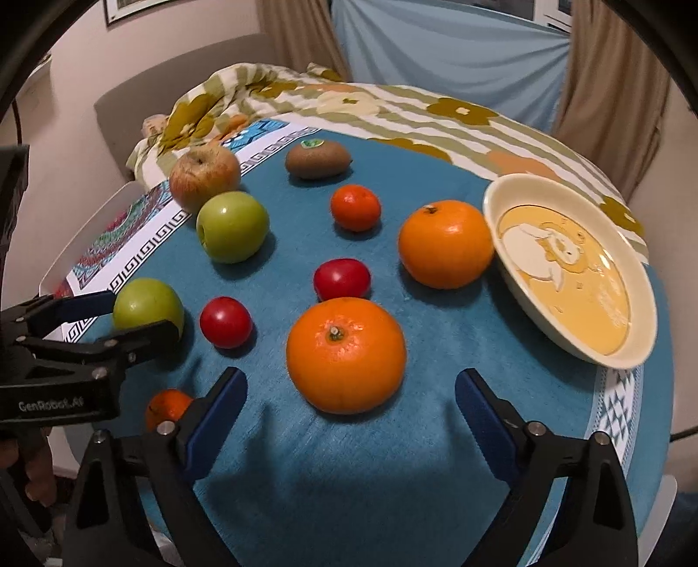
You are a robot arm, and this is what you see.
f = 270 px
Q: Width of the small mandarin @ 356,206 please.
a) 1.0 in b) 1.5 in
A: b)
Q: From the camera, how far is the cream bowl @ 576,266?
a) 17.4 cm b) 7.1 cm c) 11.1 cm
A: a)
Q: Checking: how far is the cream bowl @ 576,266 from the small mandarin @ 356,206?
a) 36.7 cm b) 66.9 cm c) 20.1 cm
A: c)
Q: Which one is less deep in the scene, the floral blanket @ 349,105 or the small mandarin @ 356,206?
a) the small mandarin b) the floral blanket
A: a)
